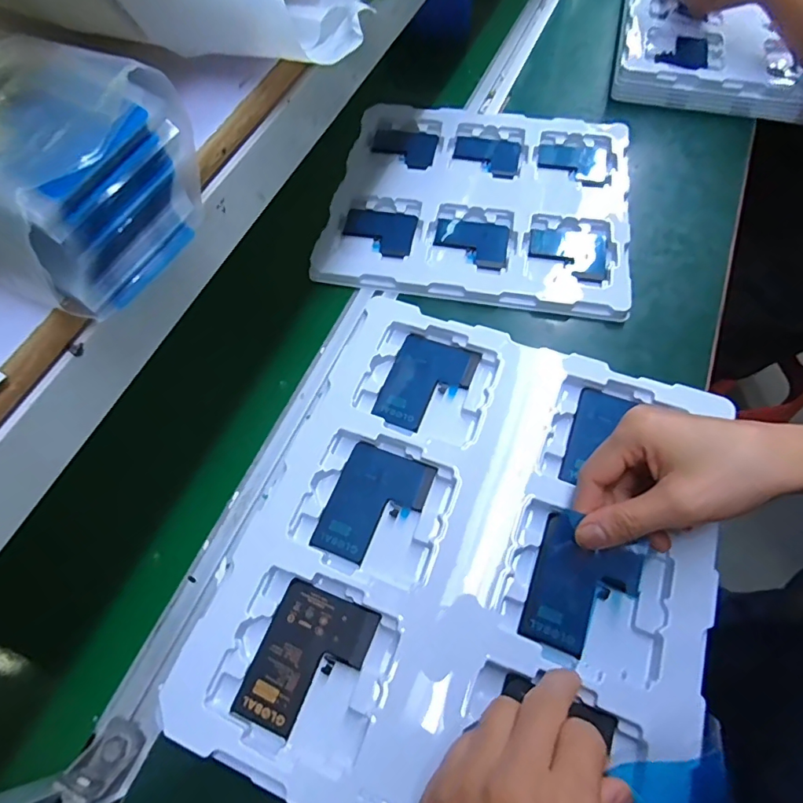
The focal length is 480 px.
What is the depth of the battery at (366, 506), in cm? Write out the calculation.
Edges: (396, 455), (350, 561)
Physical size ≈ 7.9 cm
Size in pixels = √((396 - 350)² + (561 - 455)²) = 116 px
Distance from the camera = focal length × physical size / size in pixels = 480 × 7.9 / 116 = 32.7 cm
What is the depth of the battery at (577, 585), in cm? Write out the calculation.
Edges: (576, 512), (539, 643)
Physical size ≈ 8.4 cm
Size in pixels = √((576 - 539)² + (643 - 512)²) = 136 px
Distance from the camera = focal length × physical size / size in pixels = 480 × 8.4 / 136 = 29.6 cm
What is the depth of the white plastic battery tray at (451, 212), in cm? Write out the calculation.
Edges: (311, 252), (631, 283)
Physical size ≈ 35.8 cm
Size in pixels = √((631 - 311)² + (283 - 252)²) = 321 px
Distance from the camera = focal length × physical size / size in pixels = 480 × 35.8 / 321 = 53.5 cm
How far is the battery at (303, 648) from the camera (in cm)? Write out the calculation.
Edges: (339, 597), (273, 733)
Physical size ≈ 8.9 cm
Size in pixels = √((339 - 273)² + (733 - 597)²) = 151 px
Distance from the camera = focal length × physical size / size in pixels = 480 × 8.9 / 151 = 28.3 cm
